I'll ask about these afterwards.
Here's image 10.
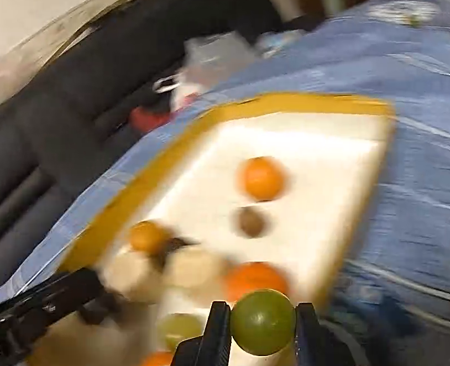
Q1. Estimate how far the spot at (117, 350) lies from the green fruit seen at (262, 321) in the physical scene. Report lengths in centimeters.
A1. 14.7

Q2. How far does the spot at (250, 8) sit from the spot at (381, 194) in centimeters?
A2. 119.0

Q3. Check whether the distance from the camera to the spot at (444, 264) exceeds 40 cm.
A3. nope

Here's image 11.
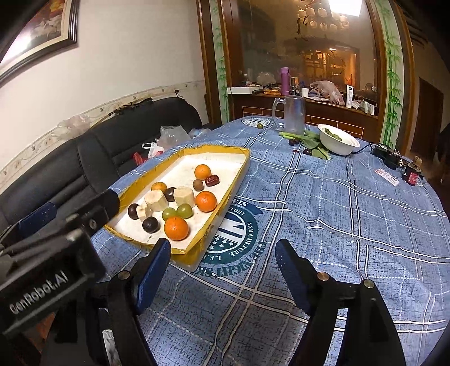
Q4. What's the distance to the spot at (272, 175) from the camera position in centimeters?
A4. 35.8

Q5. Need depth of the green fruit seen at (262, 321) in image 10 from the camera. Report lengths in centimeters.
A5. 10.9

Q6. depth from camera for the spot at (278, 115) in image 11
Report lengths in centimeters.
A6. 115.1

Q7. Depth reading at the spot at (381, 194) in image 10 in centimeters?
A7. 22.5

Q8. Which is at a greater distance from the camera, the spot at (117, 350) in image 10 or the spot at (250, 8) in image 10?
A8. spot at (250, 8) in image 10

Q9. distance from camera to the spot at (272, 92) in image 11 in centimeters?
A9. 109.8

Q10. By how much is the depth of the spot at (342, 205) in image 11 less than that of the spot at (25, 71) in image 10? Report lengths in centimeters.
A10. 62.3

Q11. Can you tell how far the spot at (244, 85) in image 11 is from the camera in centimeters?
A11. 128.0

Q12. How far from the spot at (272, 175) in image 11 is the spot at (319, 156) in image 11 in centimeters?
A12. 19.1

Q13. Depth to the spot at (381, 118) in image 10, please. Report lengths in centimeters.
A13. 23.4

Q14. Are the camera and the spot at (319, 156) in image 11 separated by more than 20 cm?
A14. yep

